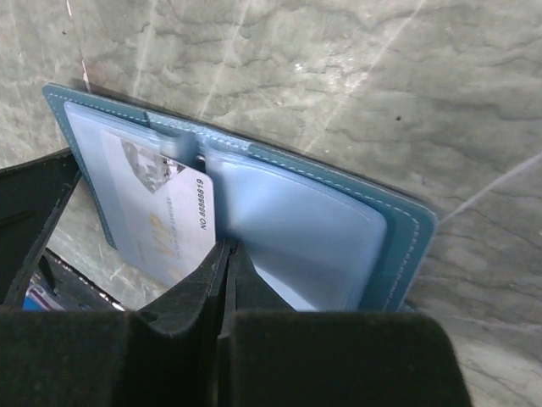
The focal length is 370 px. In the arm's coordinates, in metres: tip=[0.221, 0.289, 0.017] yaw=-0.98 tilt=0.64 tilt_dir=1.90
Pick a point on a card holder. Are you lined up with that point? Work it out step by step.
Card holder: at (361, 275)
Going straight down, the gripper lands at: (241, 237)
Offset right in the image: about 0.051 m
Offset up in the image: about 0.019 m (measured in the arm's xy plane; from this camera angle, the point appears below the landing spot)
Image right, in the arm's axes = (cos(yaw), sin(yaw)) = (cos(-0.98), sin(-0.98)) = (0.557, -0.830)
Image up, in the arm's axes = (-sin(yaw), cos(yaw)) = (0.830, 0.557)
Move = offset right * image right + offset up * image up = 0.051 * (0.557, -0.830) + 0.019 * (0.830, 0.557) = (0.044, -0.032) m
Target = tip + move = (0.221, 0.289) + (0.044, -0.032) = (0.265, 0.257) m
Length of the move = sqrt(0.044^2 + (-0.032)^2) = 0.054 m
Lined up (within 0.02 m)? 0.054 >= 0.02, so no
